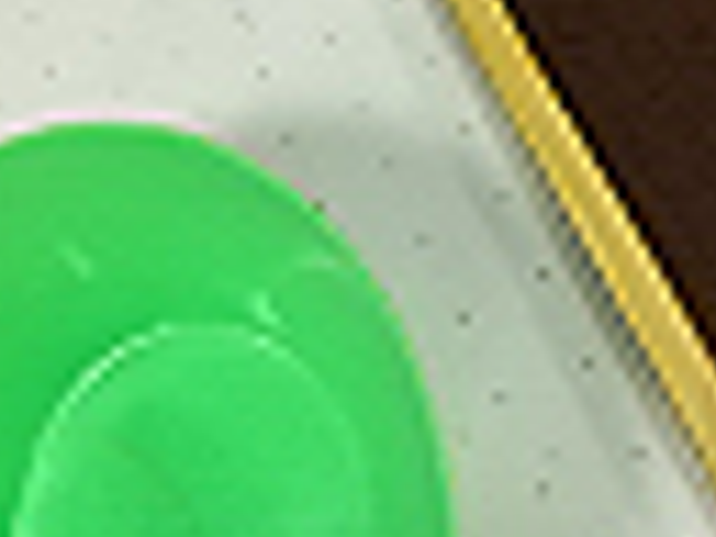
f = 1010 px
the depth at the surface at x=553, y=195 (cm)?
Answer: It's roughly 27.4 cm from the lens.
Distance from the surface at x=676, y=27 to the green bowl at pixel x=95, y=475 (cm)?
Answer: I'd say 90.0 cm.
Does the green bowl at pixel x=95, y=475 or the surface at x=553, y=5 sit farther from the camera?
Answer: Farther: the surface at x=553, y=5
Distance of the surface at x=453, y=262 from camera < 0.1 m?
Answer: no
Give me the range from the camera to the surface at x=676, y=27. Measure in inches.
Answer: 41.4 in from the camera.
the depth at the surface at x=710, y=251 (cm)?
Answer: Close to 99.5 cm.
